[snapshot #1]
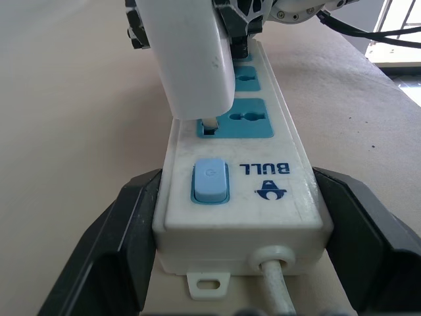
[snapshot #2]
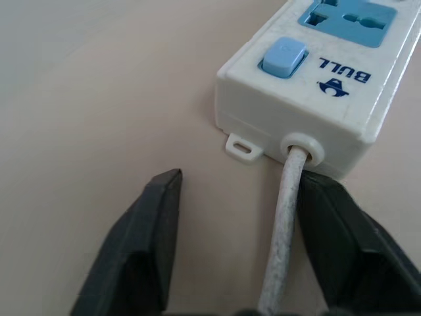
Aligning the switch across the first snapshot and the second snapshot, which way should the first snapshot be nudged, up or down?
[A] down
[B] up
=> B
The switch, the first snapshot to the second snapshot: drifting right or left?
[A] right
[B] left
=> A
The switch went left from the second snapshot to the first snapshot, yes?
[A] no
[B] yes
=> B
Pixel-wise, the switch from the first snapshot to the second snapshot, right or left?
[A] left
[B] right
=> B
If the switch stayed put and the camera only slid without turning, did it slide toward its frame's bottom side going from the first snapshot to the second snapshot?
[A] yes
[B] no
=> A
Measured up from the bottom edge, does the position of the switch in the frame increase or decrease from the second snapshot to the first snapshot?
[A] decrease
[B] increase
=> A
